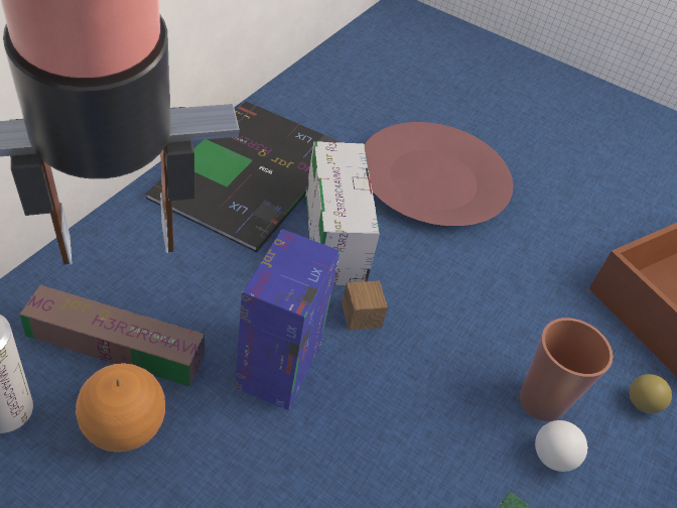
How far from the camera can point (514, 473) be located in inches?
30.52

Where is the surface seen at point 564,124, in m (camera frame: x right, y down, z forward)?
(0.358, -0.205, 1.206)

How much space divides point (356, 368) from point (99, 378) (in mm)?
280

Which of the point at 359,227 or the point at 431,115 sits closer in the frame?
the point at 359,227

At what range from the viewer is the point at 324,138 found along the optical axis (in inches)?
42.70

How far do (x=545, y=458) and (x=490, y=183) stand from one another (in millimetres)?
428

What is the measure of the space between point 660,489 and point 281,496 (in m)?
0.392

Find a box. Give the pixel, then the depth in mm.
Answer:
(113, 335), 769 mm

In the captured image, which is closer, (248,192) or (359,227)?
(359,227)

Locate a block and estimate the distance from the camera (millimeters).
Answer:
[364,305], 844 millimeters

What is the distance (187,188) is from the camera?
0.385 m

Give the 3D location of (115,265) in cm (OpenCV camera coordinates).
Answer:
(-26.6, 1.4, 88.3)

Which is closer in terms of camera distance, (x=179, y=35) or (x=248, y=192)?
(x=179, y=35)

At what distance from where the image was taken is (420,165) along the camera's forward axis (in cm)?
108.1

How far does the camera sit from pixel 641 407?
0.832 meters

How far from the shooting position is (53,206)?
37.8 centimetres

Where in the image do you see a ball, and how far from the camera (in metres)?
[561, 446], 0.752 metres

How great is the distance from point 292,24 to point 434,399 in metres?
0.634

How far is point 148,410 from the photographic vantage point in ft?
2.269

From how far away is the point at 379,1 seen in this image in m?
1.392
